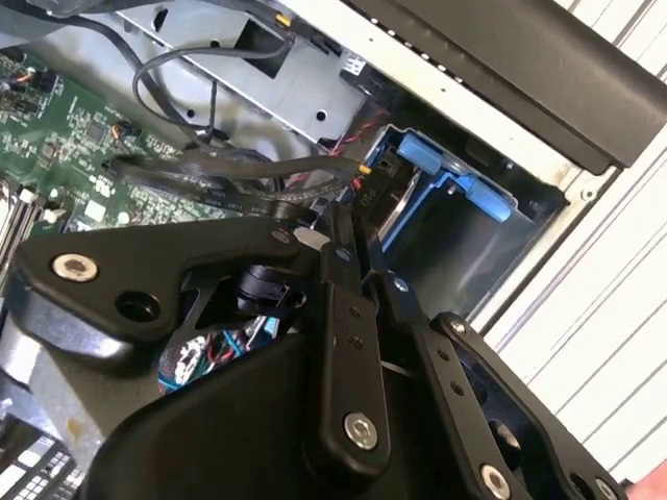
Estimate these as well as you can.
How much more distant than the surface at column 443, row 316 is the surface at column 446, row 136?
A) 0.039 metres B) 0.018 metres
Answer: A
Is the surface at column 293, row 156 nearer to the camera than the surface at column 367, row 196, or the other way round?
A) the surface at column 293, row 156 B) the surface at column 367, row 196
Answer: B
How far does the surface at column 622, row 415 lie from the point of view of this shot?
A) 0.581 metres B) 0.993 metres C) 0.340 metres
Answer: C
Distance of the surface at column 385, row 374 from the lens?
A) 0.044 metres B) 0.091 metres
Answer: B
